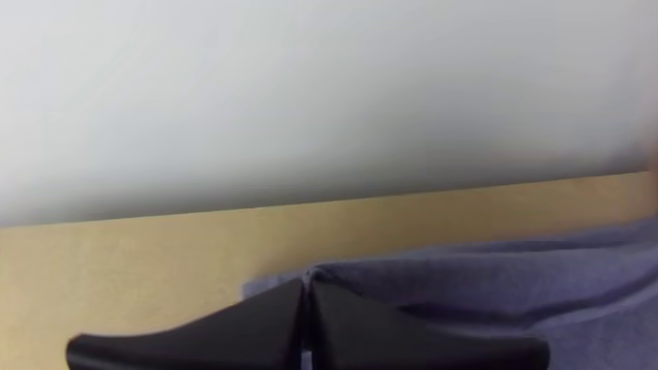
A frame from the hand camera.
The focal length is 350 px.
> Find the distance between the spot at pixel column 87, row 16 and the camera.
0.223 m
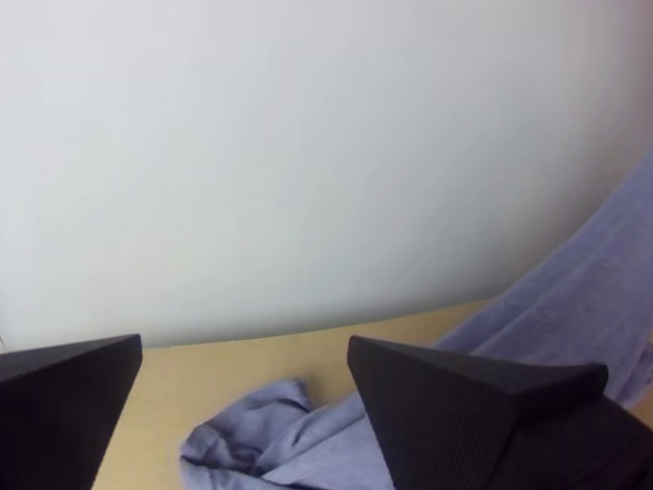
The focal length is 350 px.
> Find the distance between the spot at pixel column 236, row 0 and the camera.
0.370 m
